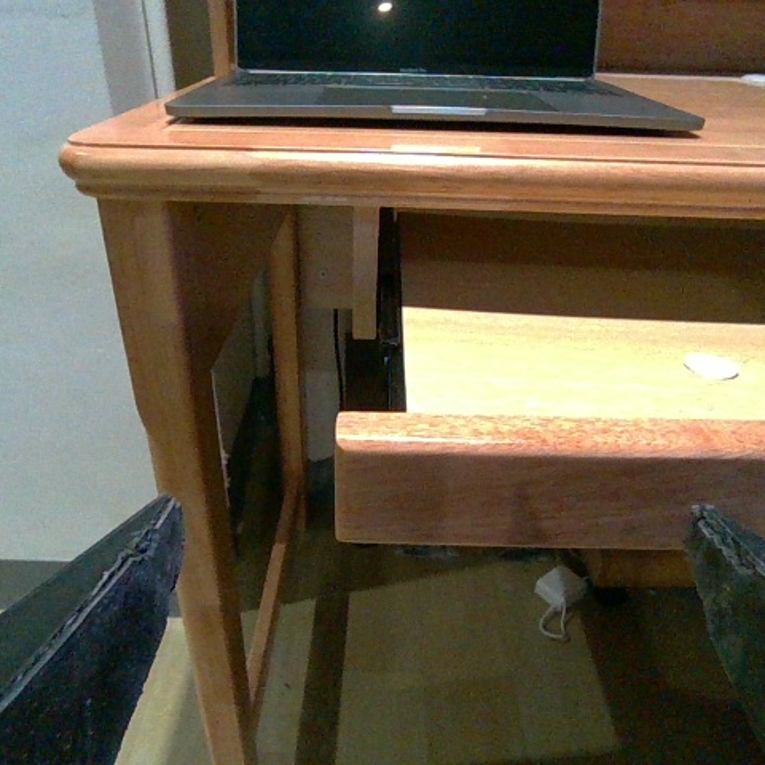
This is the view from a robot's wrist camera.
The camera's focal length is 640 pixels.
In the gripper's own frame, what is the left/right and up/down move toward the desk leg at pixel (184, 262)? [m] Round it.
0.11 m left; 0.04 m down
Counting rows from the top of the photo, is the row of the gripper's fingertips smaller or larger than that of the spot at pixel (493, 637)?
smaller
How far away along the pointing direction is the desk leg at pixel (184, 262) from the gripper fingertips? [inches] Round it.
10 in
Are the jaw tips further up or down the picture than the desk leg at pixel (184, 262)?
down
